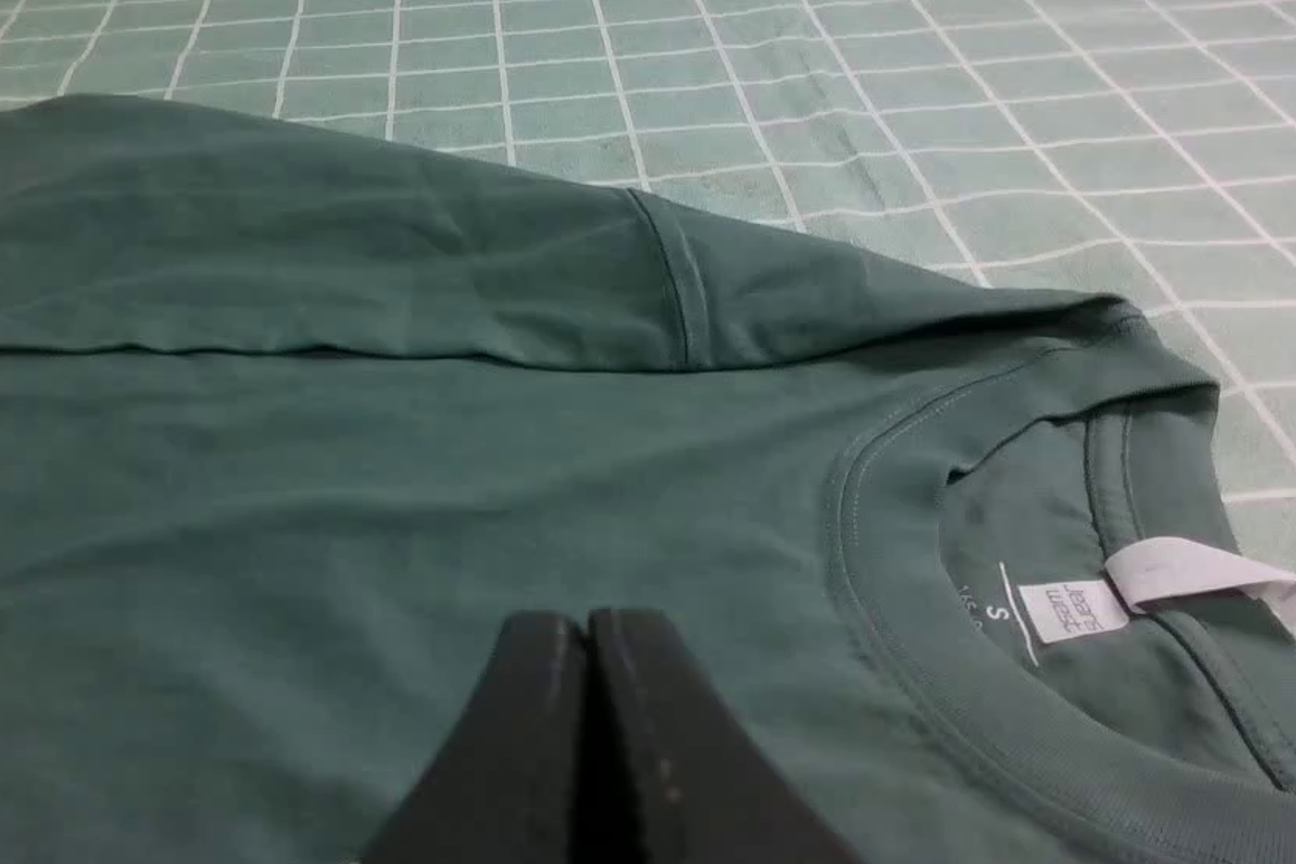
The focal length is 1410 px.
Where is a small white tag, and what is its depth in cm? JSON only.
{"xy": [1074, 608], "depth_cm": 32.4}
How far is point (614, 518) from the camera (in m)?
0.35
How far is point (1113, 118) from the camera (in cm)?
54.5
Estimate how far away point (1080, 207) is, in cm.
48.8
